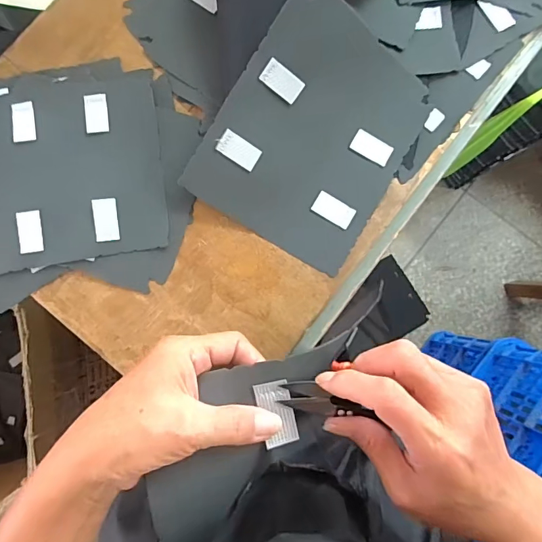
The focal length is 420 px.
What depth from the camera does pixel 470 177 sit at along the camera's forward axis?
1128 mm

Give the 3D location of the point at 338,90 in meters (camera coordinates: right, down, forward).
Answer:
(0.058, -0.162, 0.363)

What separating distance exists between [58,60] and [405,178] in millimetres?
352

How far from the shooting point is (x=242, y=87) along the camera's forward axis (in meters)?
0.334

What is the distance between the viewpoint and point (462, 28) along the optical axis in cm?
39.6

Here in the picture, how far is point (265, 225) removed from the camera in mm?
376

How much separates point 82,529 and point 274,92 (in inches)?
12.83

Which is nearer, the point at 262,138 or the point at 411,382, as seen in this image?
the point at 411,382

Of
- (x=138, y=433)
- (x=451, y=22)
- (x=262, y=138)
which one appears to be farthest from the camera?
(x=451, y=22)

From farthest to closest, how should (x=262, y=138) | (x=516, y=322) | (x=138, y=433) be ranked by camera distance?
(x=516, y=322)
(x=262, y=138)
(x=138, y=433)

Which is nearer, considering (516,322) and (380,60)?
(380,60)

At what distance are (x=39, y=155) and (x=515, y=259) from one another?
48.00 inches

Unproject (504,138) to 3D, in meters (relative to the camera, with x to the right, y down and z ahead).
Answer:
(0.503, -0.293, 0.921)

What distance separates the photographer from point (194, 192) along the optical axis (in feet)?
1.175

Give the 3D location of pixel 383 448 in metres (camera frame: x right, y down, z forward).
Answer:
(0.060, 0.095, 0.242)

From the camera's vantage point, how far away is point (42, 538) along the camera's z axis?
212mm

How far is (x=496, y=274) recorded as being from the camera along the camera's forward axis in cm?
119.5

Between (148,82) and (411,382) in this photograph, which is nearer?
(411,382)

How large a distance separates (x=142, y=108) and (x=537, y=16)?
1.294 ft

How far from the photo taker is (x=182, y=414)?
213mm

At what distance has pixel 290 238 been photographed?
379 mm

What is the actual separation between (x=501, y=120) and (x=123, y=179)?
0.864 metres

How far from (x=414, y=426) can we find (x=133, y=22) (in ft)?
1.359
